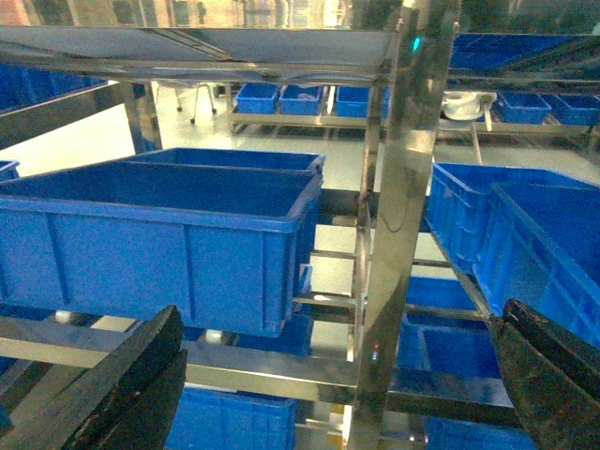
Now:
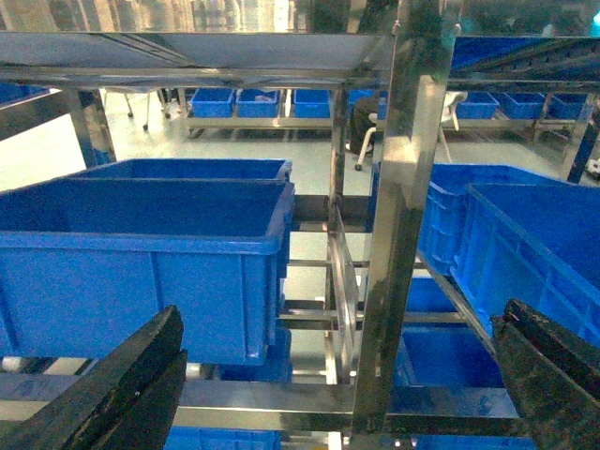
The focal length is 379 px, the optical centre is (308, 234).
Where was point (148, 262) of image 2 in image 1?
[181, 233]
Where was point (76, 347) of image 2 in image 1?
[119, 308]
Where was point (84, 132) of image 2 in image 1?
[136, 122]
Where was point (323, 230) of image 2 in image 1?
[353, 225]
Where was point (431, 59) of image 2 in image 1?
[431, 54]
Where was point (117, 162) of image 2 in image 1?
[163, 150]
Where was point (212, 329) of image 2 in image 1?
[234, 300]
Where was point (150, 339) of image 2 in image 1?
on the gripper
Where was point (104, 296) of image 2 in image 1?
[142, 263]
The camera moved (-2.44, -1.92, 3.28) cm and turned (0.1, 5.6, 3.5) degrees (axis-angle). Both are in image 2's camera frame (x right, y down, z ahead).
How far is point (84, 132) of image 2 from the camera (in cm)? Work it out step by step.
Match in image 1: (136, 122)
Lens distortion: small
Without the rotation = (136, 122) rotated by (-0.1, -5.6, -3.5) degrees = (82, 129)
Disparity in y = 129 - 132 = -3 px, too small to triangulate
Estimated depth: about 103.4 cm
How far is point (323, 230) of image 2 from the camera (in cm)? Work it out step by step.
Match in image 1: (353, 225)
Lens distortion: small
Without the rotation = (353, 225) rotated by (-0.1, -5.6, -3.5) degrees = (315, 224)
Disparity in x = 315 - 323 = -8 px, too small to triangulate
Estimated depth: about 108.1 cm
